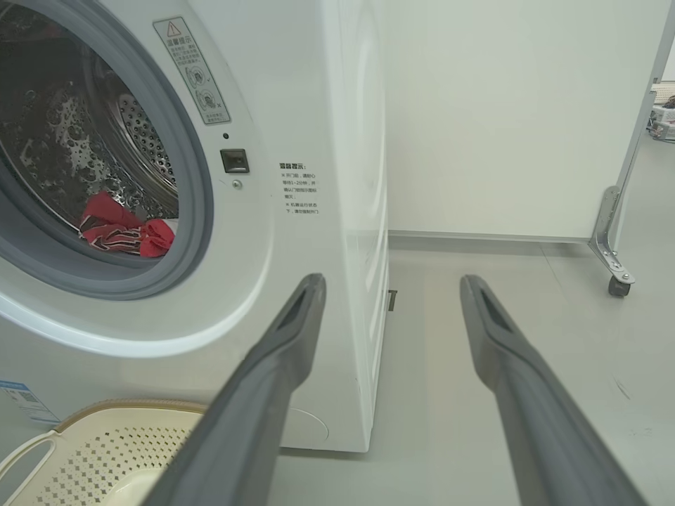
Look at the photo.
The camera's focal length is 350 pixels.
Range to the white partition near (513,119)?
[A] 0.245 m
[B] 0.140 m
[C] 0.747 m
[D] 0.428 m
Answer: C
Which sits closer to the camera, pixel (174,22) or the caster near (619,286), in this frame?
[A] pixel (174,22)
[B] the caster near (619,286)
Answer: A
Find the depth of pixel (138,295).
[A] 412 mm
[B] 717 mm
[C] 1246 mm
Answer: A
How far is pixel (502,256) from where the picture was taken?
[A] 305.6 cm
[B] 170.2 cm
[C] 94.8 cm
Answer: C
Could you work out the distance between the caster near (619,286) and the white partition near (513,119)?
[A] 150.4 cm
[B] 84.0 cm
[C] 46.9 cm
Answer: C
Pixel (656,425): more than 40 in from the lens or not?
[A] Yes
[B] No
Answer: B
